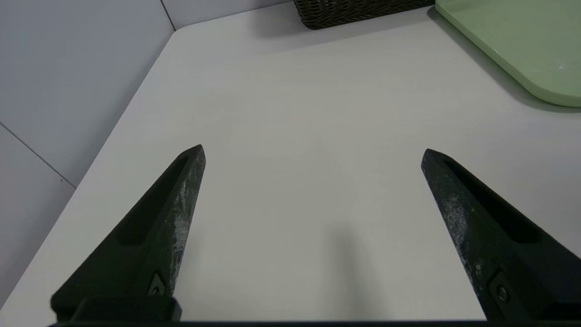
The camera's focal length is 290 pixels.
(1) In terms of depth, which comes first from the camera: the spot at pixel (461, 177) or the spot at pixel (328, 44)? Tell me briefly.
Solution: I'd say the spot at pixel (461, 177).
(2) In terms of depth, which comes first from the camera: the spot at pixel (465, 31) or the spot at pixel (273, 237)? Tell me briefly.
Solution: I'd say the spot at pixel (273, 237).
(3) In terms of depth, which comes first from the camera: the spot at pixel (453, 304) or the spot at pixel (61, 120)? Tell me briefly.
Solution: I'd say the spot at pixel (453, 304).
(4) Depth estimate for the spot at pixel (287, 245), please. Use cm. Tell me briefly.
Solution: 19.3 cm.
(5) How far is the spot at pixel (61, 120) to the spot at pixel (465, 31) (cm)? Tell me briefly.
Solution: ~44.5 cm
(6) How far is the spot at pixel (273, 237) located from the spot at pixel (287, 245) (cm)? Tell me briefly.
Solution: Approximately 1.2 cm.
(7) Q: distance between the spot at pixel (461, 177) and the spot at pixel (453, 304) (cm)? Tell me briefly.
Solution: approx 8.9 cm
